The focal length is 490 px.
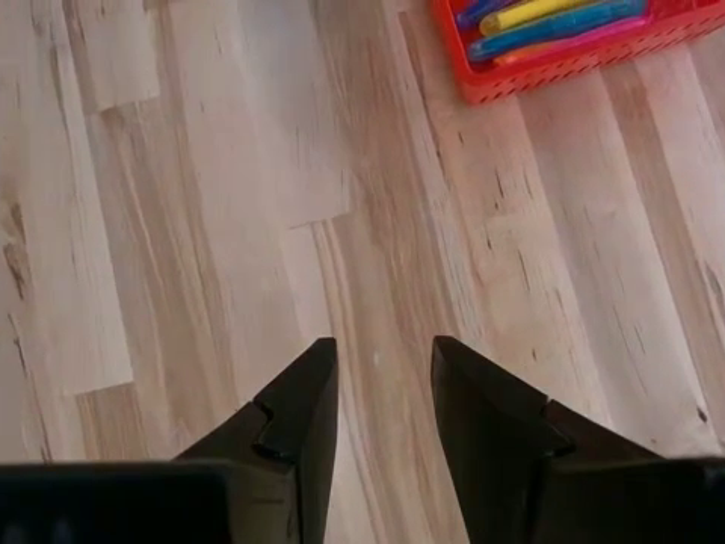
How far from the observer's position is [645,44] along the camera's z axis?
0.735 feet

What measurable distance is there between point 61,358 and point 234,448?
23.5 centimetres

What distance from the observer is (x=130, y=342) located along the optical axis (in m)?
0.25

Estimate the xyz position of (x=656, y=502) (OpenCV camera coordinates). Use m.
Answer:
(0.024, 0.019, 0.041)

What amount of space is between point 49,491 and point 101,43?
0.29 meters

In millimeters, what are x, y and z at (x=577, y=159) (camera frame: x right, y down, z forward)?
(107, -56, 248)

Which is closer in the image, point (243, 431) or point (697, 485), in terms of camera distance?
point (697, 485)

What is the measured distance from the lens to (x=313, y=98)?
25.6 cm

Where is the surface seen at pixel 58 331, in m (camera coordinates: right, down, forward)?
(-0.159, 0.031, 0.248)

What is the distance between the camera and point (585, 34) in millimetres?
243

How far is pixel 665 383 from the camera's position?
0.24 metres

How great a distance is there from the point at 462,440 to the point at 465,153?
0.19 m

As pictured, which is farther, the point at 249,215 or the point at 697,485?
the point at 249,215

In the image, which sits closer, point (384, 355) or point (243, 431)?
point (243, 431)

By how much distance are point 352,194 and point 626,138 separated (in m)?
0.14

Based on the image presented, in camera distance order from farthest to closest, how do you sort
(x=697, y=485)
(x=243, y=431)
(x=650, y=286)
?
1. (x=650, y=286)
2. (x=243, y=431)
3. (x=697, y=485)

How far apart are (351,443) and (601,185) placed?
0.581 ft

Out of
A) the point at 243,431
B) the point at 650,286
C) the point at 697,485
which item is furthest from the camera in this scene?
the point at 650,286

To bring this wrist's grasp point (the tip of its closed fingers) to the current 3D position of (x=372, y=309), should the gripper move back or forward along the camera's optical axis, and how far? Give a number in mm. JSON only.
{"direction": "forward", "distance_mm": 135}

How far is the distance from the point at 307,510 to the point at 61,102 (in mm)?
279

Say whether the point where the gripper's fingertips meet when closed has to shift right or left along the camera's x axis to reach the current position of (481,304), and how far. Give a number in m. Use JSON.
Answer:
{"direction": "right", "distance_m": 0.051}

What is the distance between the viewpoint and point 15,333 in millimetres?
249

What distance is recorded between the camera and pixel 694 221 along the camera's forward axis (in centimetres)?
24.4

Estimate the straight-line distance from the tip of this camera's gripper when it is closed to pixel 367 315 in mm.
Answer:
135

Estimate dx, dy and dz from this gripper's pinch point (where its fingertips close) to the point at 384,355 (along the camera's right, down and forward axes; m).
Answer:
(0.004, 0.022, 0.133)

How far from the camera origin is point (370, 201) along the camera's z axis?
250 millimetres

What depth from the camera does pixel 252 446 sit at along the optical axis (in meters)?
0.06
